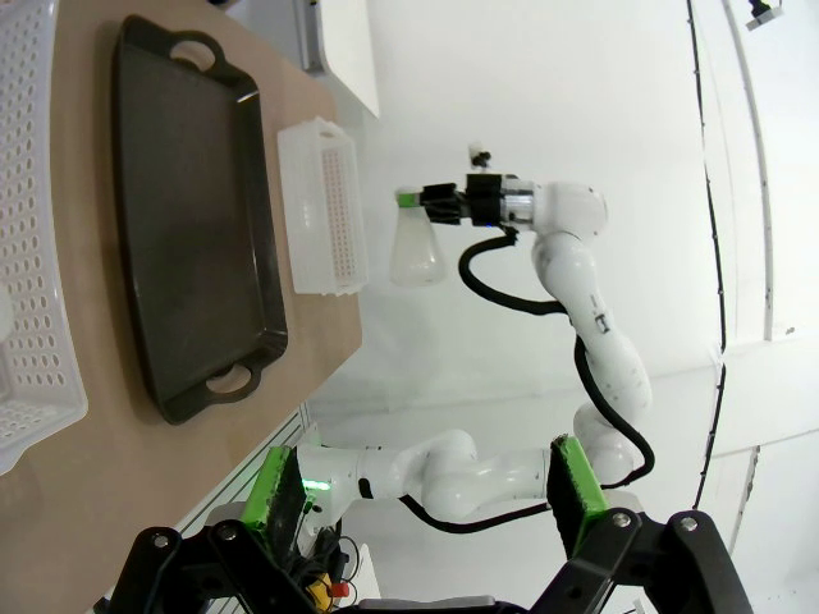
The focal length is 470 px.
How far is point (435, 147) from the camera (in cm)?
156.2
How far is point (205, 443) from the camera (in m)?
0.458
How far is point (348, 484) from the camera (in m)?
0.941
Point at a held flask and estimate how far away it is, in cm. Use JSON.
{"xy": [416, 247], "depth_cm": 76.0}
